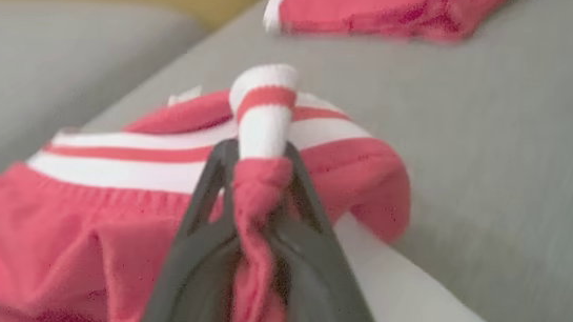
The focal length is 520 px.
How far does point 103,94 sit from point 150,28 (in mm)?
127

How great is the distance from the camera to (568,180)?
213mm

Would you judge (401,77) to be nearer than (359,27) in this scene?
Yes

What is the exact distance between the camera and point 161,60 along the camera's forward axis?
0.567m

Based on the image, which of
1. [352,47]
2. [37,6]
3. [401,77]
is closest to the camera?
[401,77]

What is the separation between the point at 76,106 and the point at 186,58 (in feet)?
0.468

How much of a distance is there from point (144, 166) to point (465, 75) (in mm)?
201

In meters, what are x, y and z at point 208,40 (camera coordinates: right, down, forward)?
(-0.069, -0.107, 0.447)

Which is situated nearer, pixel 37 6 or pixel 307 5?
pixel 307 5

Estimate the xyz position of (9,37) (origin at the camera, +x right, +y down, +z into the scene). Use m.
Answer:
(-0.367, -0.163, 0.645)

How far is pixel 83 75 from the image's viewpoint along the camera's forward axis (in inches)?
20.41

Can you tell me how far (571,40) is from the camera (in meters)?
0.294

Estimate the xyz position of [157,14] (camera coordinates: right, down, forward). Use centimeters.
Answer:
(-16.5, -18.8, 63.5)

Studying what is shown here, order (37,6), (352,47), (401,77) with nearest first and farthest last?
1. (401,77)
2. (352,47)
3. (37,6)

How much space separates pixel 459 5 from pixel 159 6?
18.39 inches

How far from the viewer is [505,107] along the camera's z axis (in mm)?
255

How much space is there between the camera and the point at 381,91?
0.947ft

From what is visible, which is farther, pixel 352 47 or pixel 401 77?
pixel 352 47

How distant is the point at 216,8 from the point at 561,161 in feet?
1.752

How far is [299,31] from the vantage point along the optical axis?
37.8 cm

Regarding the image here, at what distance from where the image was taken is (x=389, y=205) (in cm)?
15.9

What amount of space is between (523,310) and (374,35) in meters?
0.217

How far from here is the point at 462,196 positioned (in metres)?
0.216
